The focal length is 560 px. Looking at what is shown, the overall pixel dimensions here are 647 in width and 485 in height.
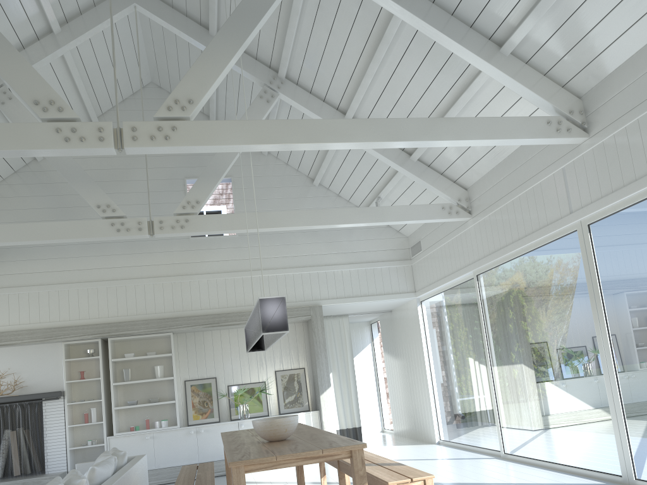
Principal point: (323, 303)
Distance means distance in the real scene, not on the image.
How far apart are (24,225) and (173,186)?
3.04 metres

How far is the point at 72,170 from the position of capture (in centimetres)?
633

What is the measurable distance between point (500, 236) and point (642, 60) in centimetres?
254

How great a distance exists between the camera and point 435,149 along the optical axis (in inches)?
271

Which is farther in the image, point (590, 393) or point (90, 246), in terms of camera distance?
point (90, 246)

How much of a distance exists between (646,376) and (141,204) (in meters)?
7.21

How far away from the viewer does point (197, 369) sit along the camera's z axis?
8.82 metres

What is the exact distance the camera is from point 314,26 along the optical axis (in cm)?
596

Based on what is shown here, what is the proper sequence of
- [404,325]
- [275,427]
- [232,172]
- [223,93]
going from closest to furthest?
[275,427] < [223,93] < [232,172] < [404,325]

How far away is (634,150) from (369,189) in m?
4.55

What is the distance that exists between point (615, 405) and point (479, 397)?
2702 mm

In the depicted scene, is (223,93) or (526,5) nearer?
(526,5)

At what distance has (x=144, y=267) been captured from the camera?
8.57 m

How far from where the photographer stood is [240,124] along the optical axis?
14.3ft

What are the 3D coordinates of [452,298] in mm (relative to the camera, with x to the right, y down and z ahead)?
(1889, -77, 8182)

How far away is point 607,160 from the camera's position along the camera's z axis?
15.7ft

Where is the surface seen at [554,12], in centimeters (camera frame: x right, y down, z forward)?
(184, -232, 443)

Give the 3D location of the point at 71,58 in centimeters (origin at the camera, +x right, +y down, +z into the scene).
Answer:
(-320, -312, 708)

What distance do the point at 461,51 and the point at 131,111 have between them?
5922mm

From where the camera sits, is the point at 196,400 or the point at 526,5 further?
the point at 196,400

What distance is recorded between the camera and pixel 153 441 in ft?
27.1

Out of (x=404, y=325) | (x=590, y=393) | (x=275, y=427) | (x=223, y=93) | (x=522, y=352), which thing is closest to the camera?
(x=275, y=427)

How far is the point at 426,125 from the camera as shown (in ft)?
15.4
